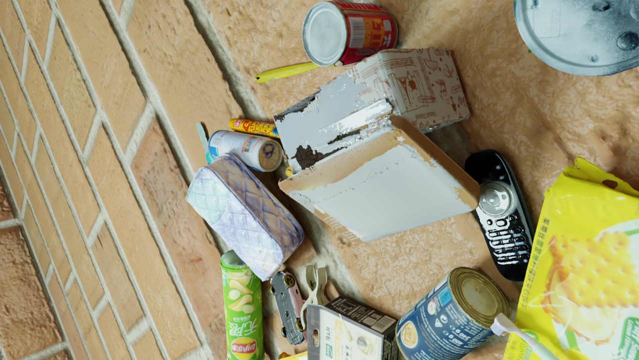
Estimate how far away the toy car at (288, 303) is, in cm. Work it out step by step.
Edges: (281, 271), (299, 344)
Real size parallel to the image plane ≈ 12.4 cm
Size in the image = sqrt((299 - 281)^2 + (344 - 271)^2) = 75 px
Focal length ≈ 460 px
Distance = focal length * real size / size in the image = 460 * 12.4 / 75 = 76.1 cm
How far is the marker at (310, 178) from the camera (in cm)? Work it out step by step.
Edges: (282, 190), (334, 171)
Real size parallel to the image plane ≈ 8.0 cm
Size in the image = sqrt((334 - 282)^2 + (190 - 171)^2) = 55 px
Distance = focal length * real size / size in the image = 460 * 8.0 / 55 = 66.9 cm
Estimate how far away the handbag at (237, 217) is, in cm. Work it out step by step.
Edges: (200, 167), (287, 259)
Real size parallel to the image plane ≈ 19.8 cm
Size in the image = sqrt((287 - 200)^2 + (259 - 167)^2) = 127 px
Distance = focal length * real size / size in the image = 460 * 19.8 / 127 = 71.7 cm
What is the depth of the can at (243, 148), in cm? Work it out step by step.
Edges: (208, 142), (282, 158)
Real size parallel to the image plane ≈ 12.1 cm
Size in the image = sqrt((282 - 208)^2 + (158 - 142)^2) = 76 px
Distance = focal length * real size / size in the image = 460 * 12.1 / 76 = 73.2 cm
